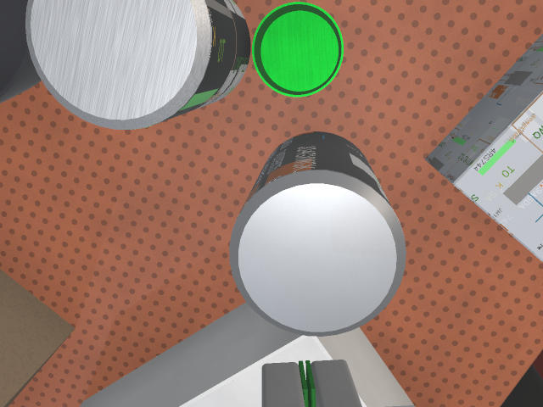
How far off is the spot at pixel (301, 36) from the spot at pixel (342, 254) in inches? 5.6 inches
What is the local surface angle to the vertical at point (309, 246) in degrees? 90°
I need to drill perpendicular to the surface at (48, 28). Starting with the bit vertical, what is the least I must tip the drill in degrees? 0°
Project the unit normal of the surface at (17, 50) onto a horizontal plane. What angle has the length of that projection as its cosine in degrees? 90°
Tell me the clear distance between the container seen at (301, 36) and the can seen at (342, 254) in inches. 0.8 inches
